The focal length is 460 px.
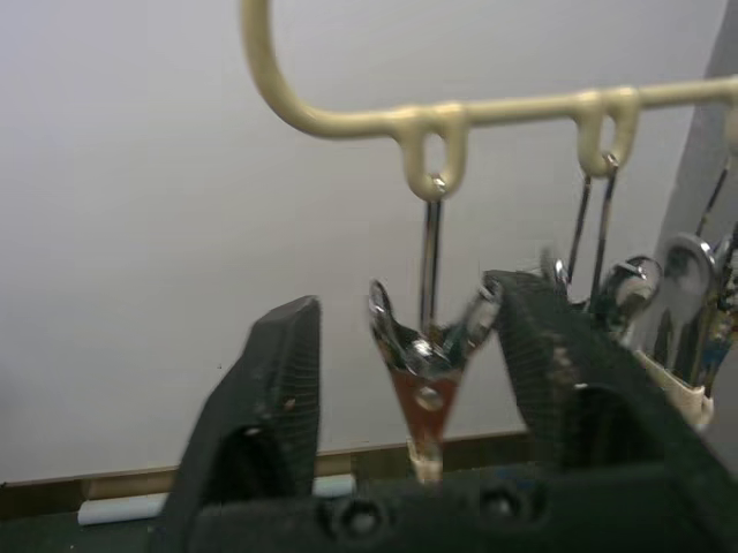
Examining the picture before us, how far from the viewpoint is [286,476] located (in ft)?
0.23

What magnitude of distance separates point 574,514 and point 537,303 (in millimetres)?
43

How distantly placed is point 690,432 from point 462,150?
0.09 meters

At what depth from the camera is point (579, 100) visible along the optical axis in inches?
4.89

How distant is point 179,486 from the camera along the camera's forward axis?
6.4 centimetres

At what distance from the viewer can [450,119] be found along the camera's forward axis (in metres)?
0.12

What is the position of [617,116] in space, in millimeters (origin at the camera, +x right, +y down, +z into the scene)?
(69, -44, 126)

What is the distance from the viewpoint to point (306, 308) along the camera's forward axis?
0.10m

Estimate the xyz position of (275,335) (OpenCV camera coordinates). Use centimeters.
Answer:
(-1.8, 1.1, 8.3)

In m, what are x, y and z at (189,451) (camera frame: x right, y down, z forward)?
(-0.027, 0.026, 0.066)

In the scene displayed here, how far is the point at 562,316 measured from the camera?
81 millimetres

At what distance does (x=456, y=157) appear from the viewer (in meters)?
0.13

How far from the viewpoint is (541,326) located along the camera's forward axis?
7.9 cm

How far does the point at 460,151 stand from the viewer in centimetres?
12.7
